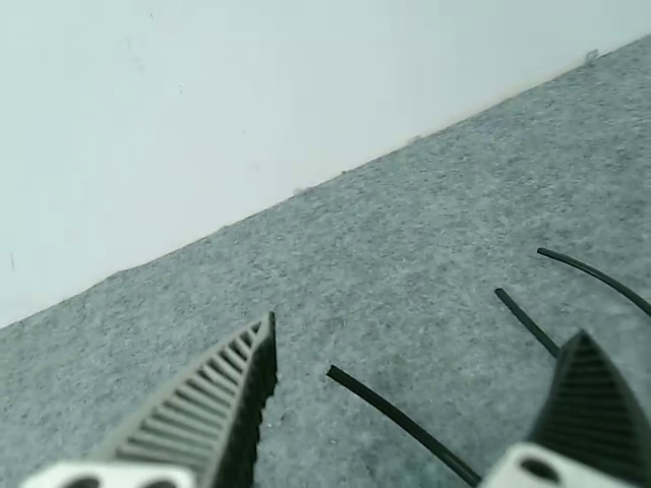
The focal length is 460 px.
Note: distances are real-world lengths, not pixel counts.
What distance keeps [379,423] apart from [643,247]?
19.6cm

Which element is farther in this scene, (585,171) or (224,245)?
(224,245)

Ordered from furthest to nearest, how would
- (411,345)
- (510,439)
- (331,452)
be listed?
(411,345)
(331,452)
(510,439)

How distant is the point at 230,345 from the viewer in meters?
0.107

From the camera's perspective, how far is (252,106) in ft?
1.327

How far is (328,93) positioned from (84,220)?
25.2cm

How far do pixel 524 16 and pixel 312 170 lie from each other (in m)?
0.243

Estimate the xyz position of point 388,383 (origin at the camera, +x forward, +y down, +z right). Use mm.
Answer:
(276, 84, 39)

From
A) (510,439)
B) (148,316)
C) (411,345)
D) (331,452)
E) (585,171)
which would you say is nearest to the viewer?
(510,439)

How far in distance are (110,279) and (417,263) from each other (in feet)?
1.000

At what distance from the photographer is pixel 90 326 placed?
1.374 feet

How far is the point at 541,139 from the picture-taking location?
0.395 m

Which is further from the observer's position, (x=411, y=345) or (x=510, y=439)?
(x=411, y=345)

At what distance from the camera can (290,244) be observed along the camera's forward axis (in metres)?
0.408

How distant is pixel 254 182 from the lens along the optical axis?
1.459 ft

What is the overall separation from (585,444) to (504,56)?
437 millimetres

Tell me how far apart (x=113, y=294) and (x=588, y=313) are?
0.394m

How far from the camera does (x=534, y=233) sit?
32.4cm

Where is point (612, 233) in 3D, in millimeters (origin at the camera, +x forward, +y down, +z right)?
(302, -7, 190)

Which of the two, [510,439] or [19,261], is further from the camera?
[19,261]

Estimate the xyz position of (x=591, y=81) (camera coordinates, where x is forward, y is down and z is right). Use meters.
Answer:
(0.429, -0.150, 0.250)

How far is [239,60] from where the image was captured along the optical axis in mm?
379

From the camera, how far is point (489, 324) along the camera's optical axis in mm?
283
